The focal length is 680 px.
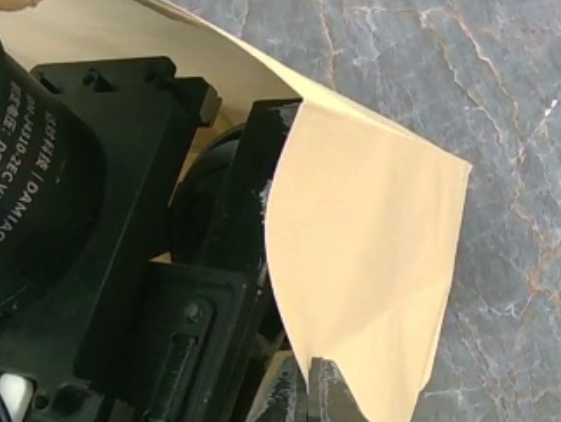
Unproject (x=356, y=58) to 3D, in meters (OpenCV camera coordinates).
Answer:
(0.049, -0.096, 0.444)

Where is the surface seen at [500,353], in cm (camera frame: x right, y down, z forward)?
(13.6, 8.8, 40.8)

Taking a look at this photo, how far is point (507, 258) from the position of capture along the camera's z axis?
418 mm

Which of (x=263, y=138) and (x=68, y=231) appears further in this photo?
(x=263, y=138)

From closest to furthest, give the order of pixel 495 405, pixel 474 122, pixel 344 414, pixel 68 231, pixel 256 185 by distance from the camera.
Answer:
pixel 344 414 → pixel 68 231 → pixel 256 185 → pixel 495 405 → pixel 474 122

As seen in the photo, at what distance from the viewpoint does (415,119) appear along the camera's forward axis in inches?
17.15

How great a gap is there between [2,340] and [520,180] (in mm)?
352

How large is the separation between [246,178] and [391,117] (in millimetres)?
280

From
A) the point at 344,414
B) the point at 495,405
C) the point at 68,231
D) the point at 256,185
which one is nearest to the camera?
the point at 344,414

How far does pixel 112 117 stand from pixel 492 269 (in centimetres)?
30.7

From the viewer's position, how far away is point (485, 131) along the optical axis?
43.2 cm

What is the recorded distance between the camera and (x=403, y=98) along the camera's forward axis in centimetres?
43.8

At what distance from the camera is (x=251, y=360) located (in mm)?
160

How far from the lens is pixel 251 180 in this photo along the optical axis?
0.565 feet

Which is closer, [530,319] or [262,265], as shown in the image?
[262,265]

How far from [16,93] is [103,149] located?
3.1cm

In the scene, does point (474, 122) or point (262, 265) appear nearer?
point (262, 265)

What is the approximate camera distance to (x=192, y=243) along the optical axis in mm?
175

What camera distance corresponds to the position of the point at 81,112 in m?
0.176

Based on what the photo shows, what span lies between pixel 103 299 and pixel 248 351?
3.3 centimetres

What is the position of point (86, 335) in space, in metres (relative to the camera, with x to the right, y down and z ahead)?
(-0.039, 0.026, 0.139)

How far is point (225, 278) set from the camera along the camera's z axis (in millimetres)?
153
